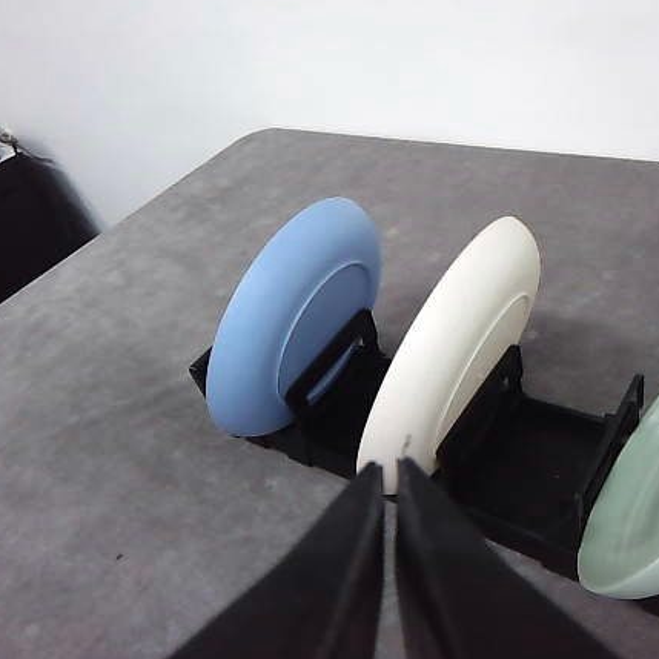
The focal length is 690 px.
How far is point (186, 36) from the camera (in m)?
1.08
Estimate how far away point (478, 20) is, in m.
0.78
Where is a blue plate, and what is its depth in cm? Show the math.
Pixel: (315, 274)
Opposite edges: (215, 422), (363, 212)
Apparent size = √((363 - 215)² + (422 - 212)²) = 257 px
Physical size ≈ 18.5 cm
Depth = focal length × physical size / apparent size = 690 × 18.5 / 257 = 49.7 cm
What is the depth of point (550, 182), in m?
0.78
